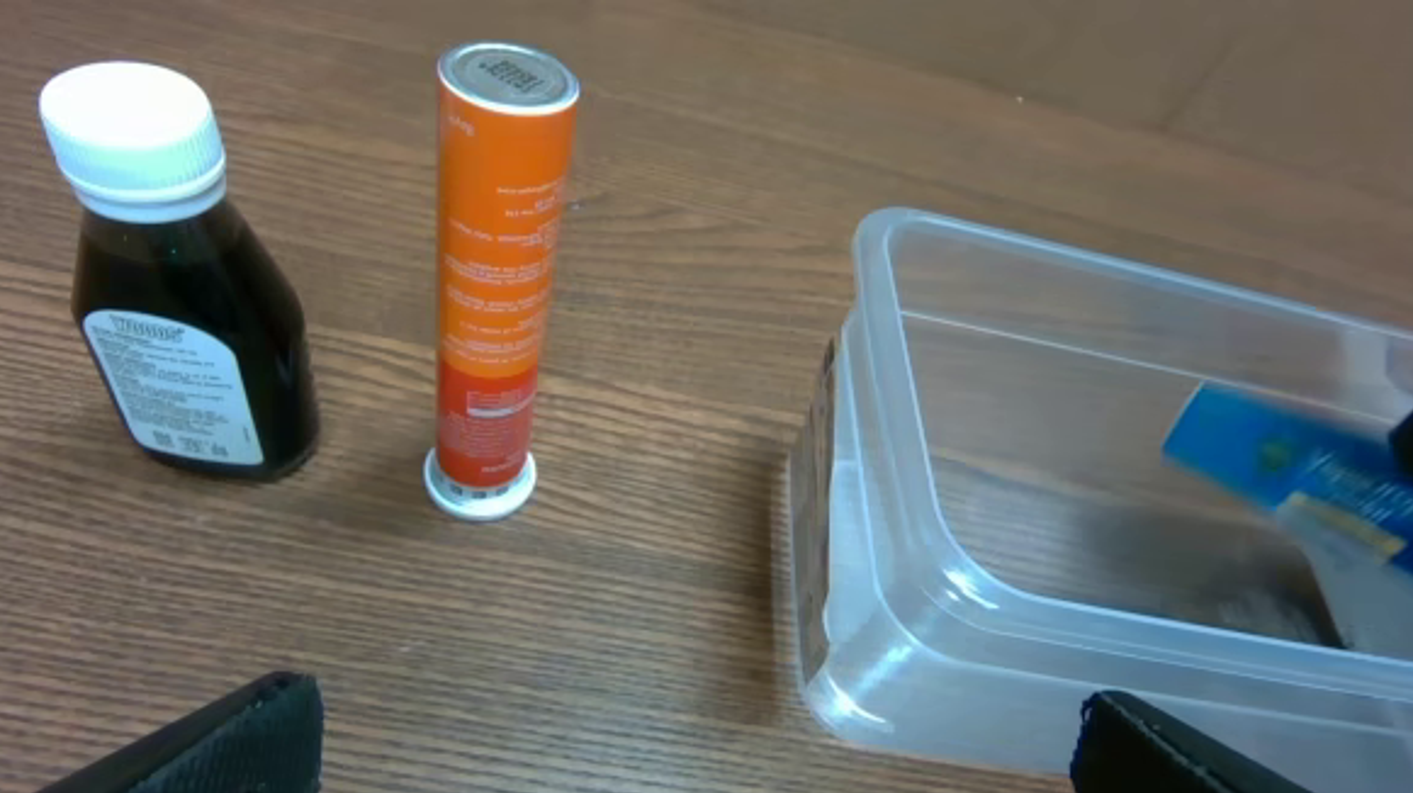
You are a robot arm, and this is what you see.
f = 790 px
the dark brown bottle at (188, 315) span = 11.0 cm
estimated width of the dark brown bottle at (188, 315) = 4.5 cm
depth at the white cap at (134, 135) = 15.5 cm
